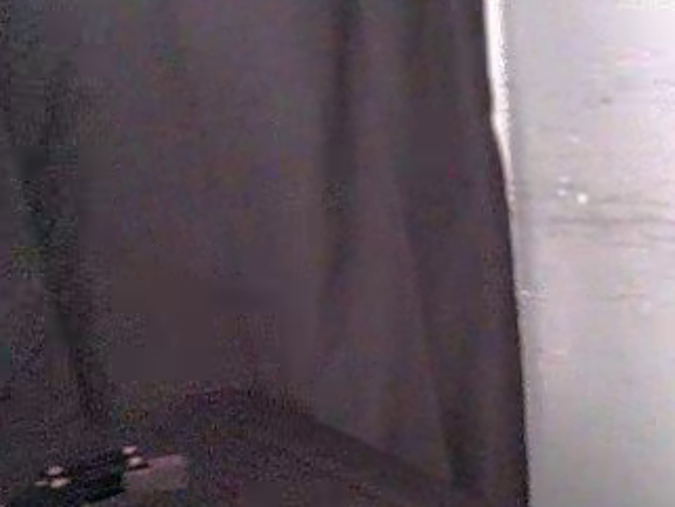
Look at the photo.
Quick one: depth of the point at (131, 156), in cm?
85.2
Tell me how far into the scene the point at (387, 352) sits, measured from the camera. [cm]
96.5
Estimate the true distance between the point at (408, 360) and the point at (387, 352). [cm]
2.8
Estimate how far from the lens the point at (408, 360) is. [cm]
97.1
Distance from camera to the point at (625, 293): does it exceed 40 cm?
yes
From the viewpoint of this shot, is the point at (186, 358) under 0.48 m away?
no
